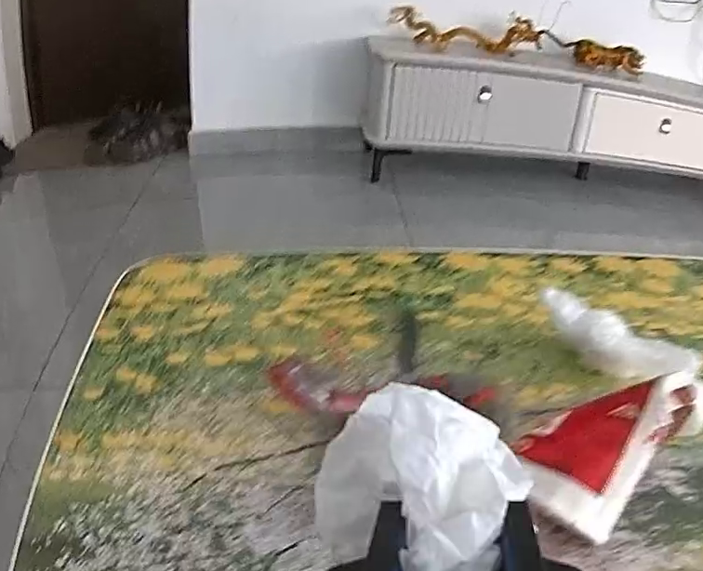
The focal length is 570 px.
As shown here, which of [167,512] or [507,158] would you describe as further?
[507,158]

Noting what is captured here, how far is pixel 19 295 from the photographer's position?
1.257 metres

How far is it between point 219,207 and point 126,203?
31.8cm

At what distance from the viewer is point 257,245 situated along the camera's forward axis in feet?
4.604

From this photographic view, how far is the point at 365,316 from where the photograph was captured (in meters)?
0.373

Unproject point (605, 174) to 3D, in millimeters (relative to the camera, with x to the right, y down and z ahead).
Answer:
(912, -433, 1931)

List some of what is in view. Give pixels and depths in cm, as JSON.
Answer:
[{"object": "white console", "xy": [594, 114], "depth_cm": 161.8}, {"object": "white wad", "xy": [417, 477], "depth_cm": 11.1}]

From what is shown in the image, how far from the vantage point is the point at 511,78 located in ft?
5.096

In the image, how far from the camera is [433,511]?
107mm

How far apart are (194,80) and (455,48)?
0.861 metres

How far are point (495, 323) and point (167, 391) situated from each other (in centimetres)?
21.1

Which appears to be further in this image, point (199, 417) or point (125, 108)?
point (125, 108)

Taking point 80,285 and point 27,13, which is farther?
point 27,13

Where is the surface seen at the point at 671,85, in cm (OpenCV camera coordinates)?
(108.5, -75.6, 171.2)

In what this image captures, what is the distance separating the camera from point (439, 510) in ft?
0.351

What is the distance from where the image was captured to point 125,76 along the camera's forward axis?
2.298 meters

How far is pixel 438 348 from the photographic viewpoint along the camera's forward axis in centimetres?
34.6

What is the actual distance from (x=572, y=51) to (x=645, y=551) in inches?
73.60
